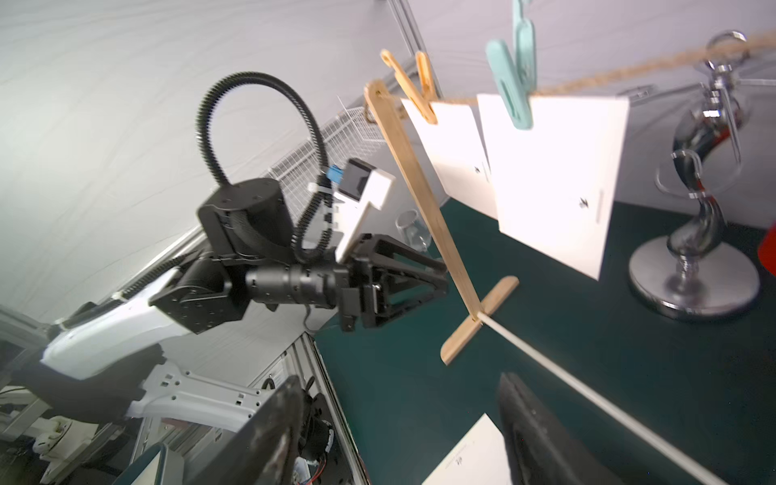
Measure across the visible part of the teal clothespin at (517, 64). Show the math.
Actual size: about 2.8 cm
Opposite edges: (490, 66), (535, 64)
Apparent size = sqrt((535 - 490)^2 + (66 - 64)^2) = 45 px
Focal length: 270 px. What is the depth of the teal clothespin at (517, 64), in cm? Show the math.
Depth = focal length * actual size / apparent size = 270 * 2.8 / 45 = 16.8 cm
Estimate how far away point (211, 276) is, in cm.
30.2
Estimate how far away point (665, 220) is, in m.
0.536
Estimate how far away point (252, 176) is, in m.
0.634
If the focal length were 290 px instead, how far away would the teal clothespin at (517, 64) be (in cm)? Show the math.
Depth = focal length * actual size / apparent size = 290 * 2.8 / 45 = 18.0 cm
